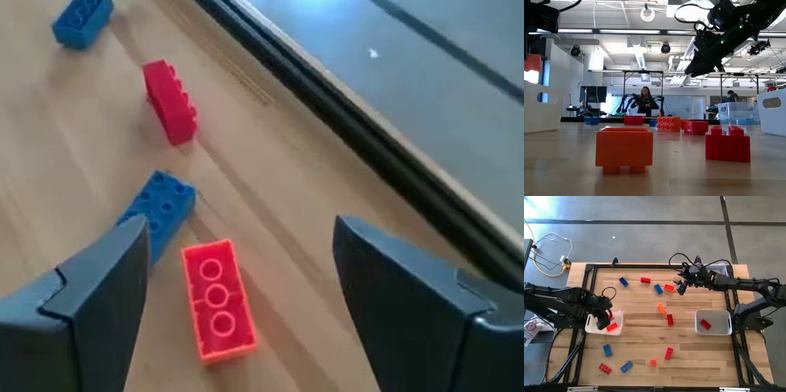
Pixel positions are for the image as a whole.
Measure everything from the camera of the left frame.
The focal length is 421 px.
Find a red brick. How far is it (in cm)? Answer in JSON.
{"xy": [169, 102], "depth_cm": 32.2}
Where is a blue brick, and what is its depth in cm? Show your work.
Location: (158, 210)
Opposite edges: (135, 197), (179, 229)
Apparent span = sqrt((179 - 135)^2 + (229 - 197)^2) = 54 px
Physical span ≈ 3.6 cm
Distance from the camera = focal length * physical span / apparent span = 421 * 3.6 / 54 = 28.1 cm
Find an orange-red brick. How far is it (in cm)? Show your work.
Location: (218, 299)
Opposite edges: (207, 244), (229, 357)
Apparent span = sqrt((229 - 207)^2 + (357 - 244)^2) = 115 px
Physical span ≈ 6.6 cm
Distance from the camera = focal length * physical span / apparent span = 421 * 6.6 / 115 = 24.2 cm
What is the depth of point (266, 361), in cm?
24.2
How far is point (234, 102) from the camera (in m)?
0.37
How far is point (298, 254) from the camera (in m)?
0.28
